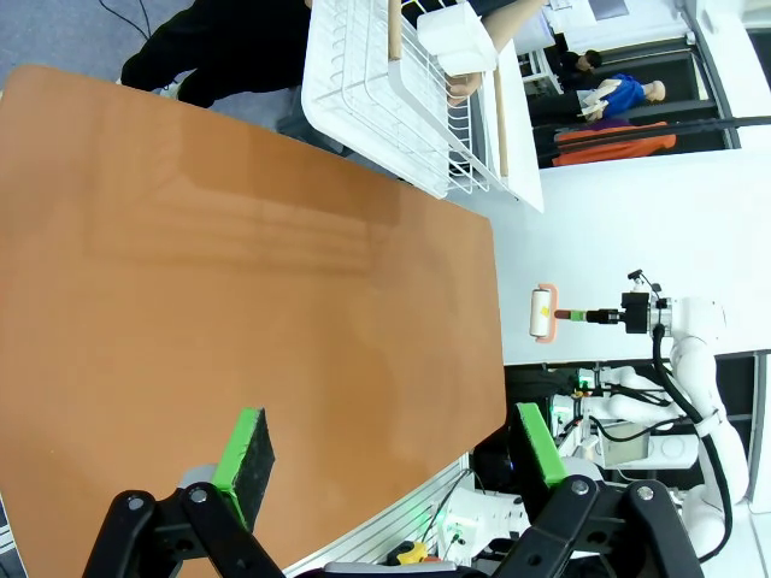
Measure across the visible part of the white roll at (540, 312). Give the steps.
Actual span ≈ 10.8 cm
Edge pixels: (540, 289), (540, 336)
Span in the image = 336 - 289 = 47 px
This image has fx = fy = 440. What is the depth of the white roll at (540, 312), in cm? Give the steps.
Distance from the camera = focal length * actual span / span in the image = 440 * 10.8 / 47 = 101.1 cm
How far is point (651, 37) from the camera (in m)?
2.482
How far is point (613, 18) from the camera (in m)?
2.605
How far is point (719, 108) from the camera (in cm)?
214.8
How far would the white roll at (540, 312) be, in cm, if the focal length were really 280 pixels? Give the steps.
Distance from the camera = focal length * actual span / span in the image = 280 * 10.8 / 47 = 64.3 cm
